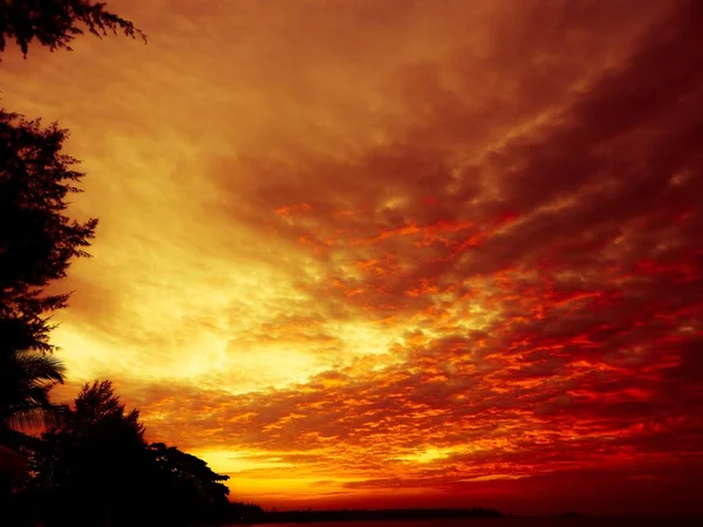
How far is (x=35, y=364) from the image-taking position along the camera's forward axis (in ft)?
67.3

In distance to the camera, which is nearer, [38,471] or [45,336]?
[45,336]

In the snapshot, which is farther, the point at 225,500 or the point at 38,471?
the point at 38,471

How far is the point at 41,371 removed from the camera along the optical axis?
20594 mm

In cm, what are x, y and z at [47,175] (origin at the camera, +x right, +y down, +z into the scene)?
(-1057, -307, 1714)

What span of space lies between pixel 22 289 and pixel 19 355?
11.7 ft

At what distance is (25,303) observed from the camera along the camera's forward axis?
1914cm

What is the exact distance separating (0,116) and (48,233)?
4.01 metres

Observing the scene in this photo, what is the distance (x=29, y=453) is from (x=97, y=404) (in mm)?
14350

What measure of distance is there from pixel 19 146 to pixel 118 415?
3352cm

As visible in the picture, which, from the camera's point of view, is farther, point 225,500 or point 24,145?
point 225,500

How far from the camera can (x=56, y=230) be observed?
57.2ft

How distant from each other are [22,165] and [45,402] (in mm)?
13954

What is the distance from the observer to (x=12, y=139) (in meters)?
11.4

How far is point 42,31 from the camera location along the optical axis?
9.45 metres

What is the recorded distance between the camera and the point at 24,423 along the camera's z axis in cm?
2108

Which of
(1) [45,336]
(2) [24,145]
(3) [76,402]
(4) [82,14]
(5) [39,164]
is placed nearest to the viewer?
(4) [82,14]

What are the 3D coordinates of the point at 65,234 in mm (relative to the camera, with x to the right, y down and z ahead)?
(-10337, -1036, 17797)

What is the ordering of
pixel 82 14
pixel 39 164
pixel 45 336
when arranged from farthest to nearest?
pixel 45 336 > pixel 39 164 > pixel 82 14

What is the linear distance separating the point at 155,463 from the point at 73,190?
14729 millimetres

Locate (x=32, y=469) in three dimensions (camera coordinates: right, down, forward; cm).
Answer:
(-2345, 1510, 3622)

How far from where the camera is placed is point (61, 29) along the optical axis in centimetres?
962

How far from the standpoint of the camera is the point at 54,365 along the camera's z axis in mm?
21078
